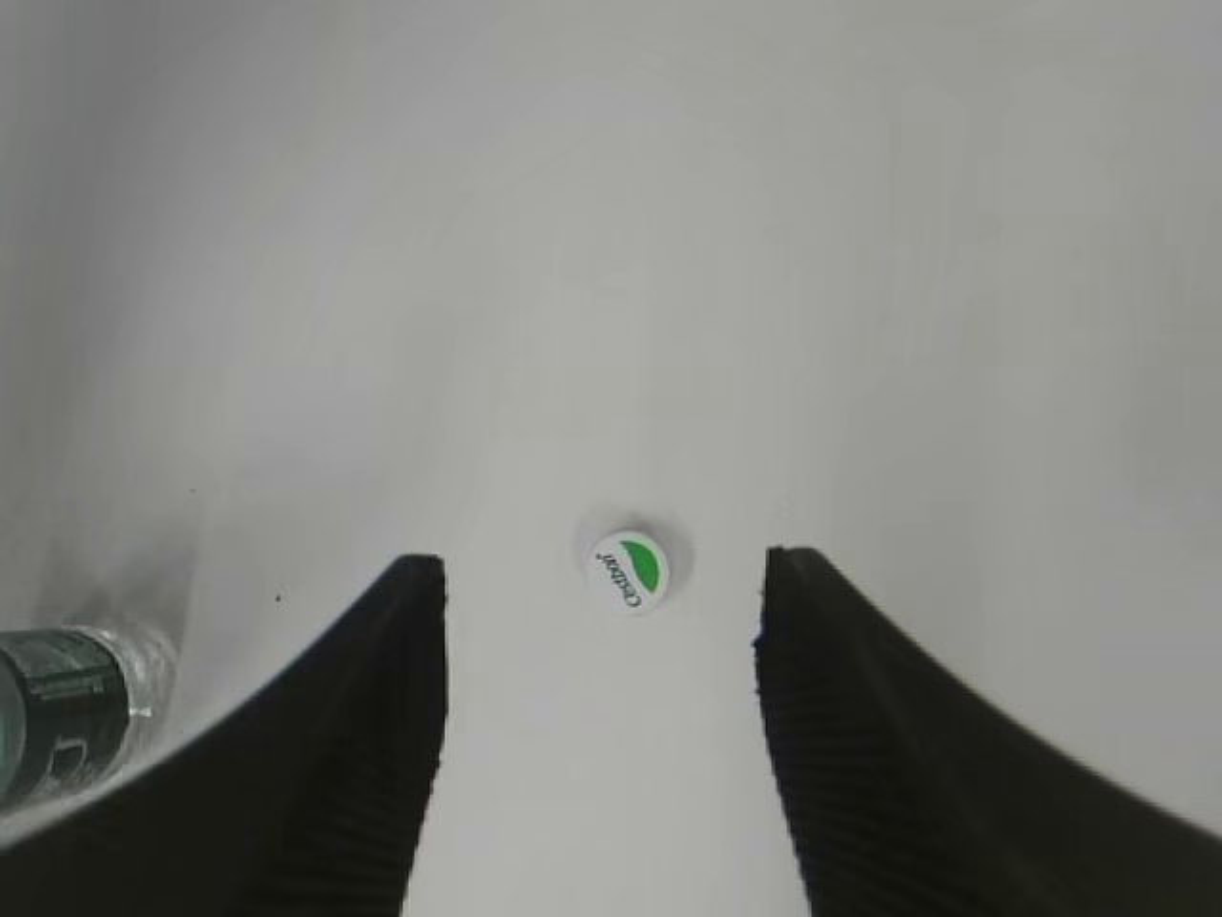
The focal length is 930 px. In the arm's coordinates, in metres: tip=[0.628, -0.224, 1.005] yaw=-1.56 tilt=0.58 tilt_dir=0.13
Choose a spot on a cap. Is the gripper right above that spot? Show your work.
Cap: pixel (629, 566)
Spot straight below the gripper: (643, 581)
Error right in the image ≈ -0.005 m
Error up in the image ≈ 0.005 m
Image right, in the arm's axes = (cos(yaw), sin(yaw)) = (cos(-1.56), sin(-1.56)) = (0.011, -1.000)
Image up, in the arm's axes = (-sin(yaw), cos(yaw)) = (1.000, 0.011)
Move = error right * image right + error up * image up = -0.005 * (0.011, -1.000) + 0.005 * (1.000, 0.011) = (0.005, 0.005) m
Target = tip + move = (0.628, -0.224) + (0.005, 0.005) = (0.633, -0.219) m
Distance to move = sqrt(0.005^2 + 0.005^2) = 0.007 m
Lined up (within 0.02 m)? 0.007 < 0.02, so yes
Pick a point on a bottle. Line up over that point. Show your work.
Bottle: pixel (67, 709)
Spot straight below the gripper: (643, 581)
Error right in the image ≈ -0.178 m
Error up in the image ≈ -0.037 m
Image right, in the arm's axes = (cos(yaw), sin(yaw)) = (cos(-1.56), sin(-1.56)) = (0.011, -1.000)
Image up, in the arm's axes = (-sin(yaw), cos(yaw)) = (1.000, 0.011)
Move = error right * image right + error up * image up = -0.178 * (0.011, -1.000) + (-0.037) * (1.000, 0.011) = (-0.039, 0.178) m
Target = tip + move = (0.628, -0.224) + (-0.039, 0.178) = (0.589, -0.046) m
Distance to move = sqrt((-0.039)^2 + 0.178^2) = 0.182 m
Lined up to begin with (within 0.02 m)? 0.182 >= 0.02, so no
